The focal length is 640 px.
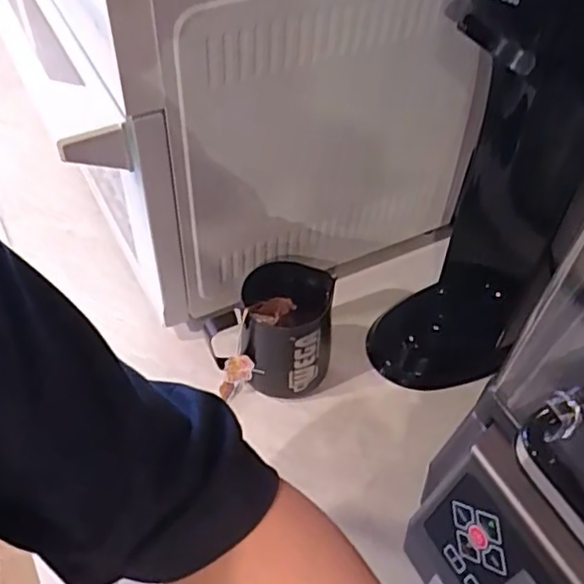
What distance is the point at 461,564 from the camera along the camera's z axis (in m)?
0.413

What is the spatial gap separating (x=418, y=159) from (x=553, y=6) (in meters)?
0.294

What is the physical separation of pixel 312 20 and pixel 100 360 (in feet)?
0.995

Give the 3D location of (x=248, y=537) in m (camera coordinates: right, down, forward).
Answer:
(-0.020, 0.115, 0.291)

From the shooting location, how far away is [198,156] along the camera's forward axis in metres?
0.504

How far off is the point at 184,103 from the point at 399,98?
236 millimetres

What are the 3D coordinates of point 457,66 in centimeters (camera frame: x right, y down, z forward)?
(14.9, -20.2, 59.4)

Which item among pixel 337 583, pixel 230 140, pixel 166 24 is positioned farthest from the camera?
pixel 230 140

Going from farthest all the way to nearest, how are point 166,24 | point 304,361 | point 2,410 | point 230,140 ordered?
point 304,361 > point 230,140 > point 166,24 > point 2,410

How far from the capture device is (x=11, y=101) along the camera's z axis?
883 mm

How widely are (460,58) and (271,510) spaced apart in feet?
1.458

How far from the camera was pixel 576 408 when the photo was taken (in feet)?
1.098

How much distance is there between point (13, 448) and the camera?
228mm

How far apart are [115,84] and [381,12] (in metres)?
0.203

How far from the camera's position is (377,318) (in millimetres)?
687

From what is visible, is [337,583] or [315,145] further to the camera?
[315,145]

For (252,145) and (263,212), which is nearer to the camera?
(252,145)

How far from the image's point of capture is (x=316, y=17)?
0.451m

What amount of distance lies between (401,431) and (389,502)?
74 millimetres

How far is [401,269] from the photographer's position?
75.7cm

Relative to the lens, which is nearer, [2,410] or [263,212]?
[2,410]

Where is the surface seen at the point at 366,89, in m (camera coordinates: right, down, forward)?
(0.065, -0.177, 0.574)

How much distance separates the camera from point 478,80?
0.588 m
